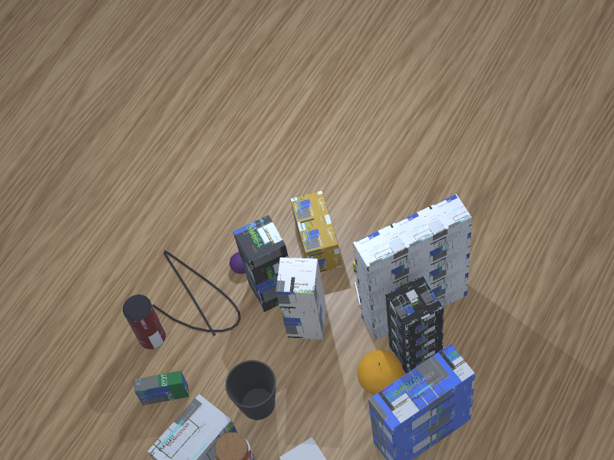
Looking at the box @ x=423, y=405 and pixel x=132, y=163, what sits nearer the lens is the box @ x=423, y=405.
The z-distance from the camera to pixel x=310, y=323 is 2.01 m.
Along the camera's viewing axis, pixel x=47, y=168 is 2.33 m out.
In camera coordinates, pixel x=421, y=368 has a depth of 1.79 m.
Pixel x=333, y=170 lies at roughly 2.26 m from the camera.
